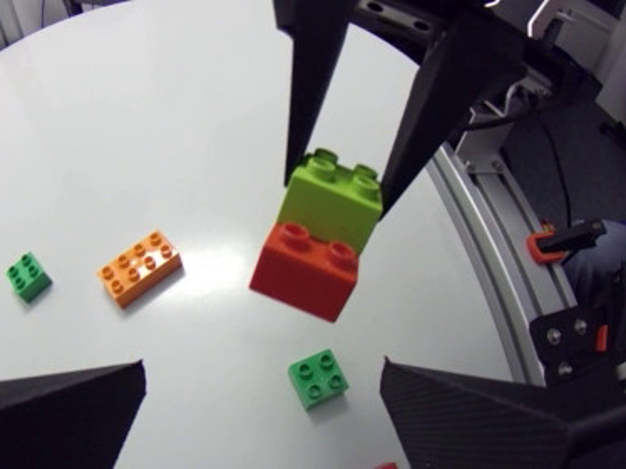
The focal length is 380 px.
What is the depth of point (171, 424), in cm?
24.8
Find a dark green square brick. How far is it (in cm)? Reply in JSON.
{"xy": [317, 376], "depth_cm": 24.8}
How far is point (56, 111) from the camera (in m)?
0.427
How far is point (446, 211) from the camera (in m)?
0.345
